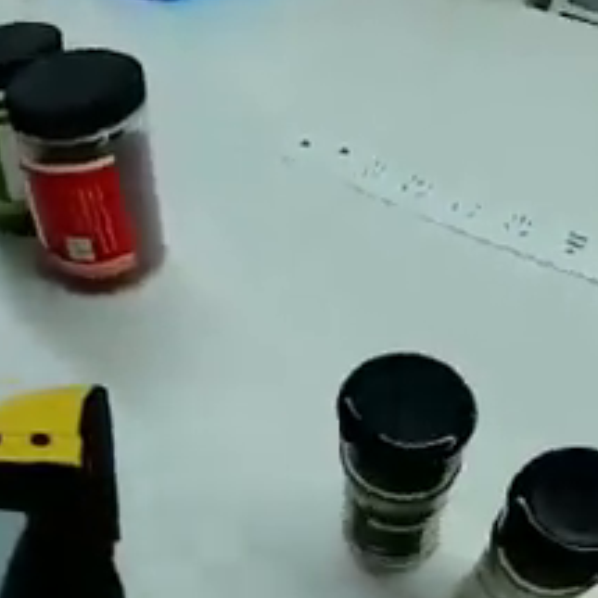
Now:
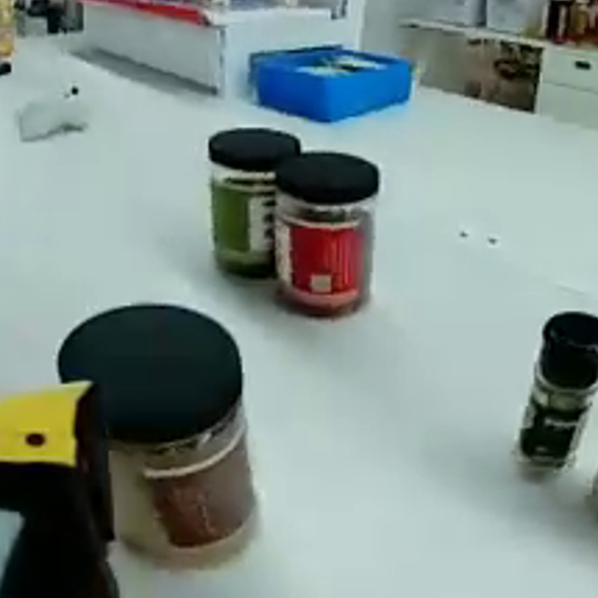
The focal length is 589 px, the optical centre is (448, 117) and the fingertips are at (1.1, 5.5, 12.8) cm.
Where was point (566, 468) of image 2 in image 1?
[418, 563]
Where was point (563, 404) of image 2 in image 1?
[396, 510]
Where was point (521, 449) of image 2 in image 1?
[351, 536]
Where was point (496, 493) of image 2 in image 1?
out of view
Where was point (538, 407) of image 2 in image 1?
[358, 507]
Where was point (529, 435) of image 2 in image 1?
[356, 528]
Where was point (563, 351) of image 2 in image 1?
[378, 453]
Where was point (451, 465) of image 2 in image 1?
[260, 551]
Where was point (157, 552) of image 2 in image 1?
out of view
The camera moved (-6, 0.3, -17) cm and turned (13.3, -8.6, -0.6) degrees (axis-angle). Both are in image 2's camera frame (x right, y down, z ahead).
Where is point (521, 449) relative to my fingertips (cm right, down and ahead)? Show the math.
Same point in image 1: (351, 536)
Lens distortion: too large to triangulate
Estimated depth ≈ 32.1 cm
Right of the camera ≈ 4.5 cm
Down from the camera ≈ 20.5 cm
From the fingertips = (right, down, depth) − fingertips = (4.5, 20.5, 32.1) − (1.1, 5.5, 12.8) = (3.4, 15.0, 19.3) cm
Is that point where the fingertips would close? no
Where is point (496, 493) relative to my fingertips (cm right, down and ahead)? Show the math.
Same point in image 1: out of view, so can't triangulate
Estimated depth ≈ 30.0 cm
Right of the camera ≈ 2.9 cm
Down from the camera ≈ 22.6 cm
From the fingertips = (right, down, depth) − fingertips = (2.9, 22.6, 30.0) − (1.1, 5.5, 12.8) = (1.8, 17.1, 17.2) cm
Is that point where the fingertips would close? no
